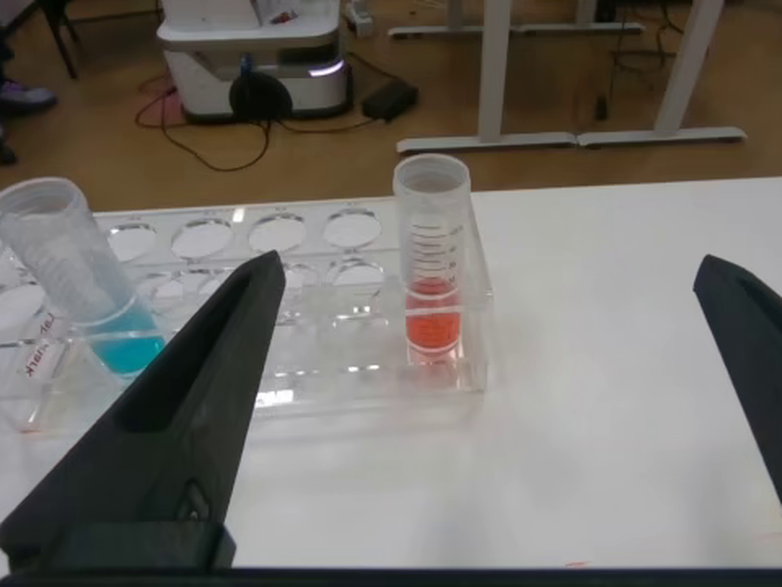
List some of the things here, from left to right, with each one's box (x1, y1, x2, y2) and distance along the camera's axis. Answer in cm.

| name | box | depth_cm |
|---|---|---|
| white robot base | [165, 51, 354, 124] | 177.8 |
| black power adapter | [362, 78, 419, 122] | 185.1 |
| clear plastic container | [394, 155, 471, 357] | 20.4 |
| white table leg | [398, 0, 577, 153] | 149.0 |
| white table leg | [578, 0, 746, 147] | 148.2 |

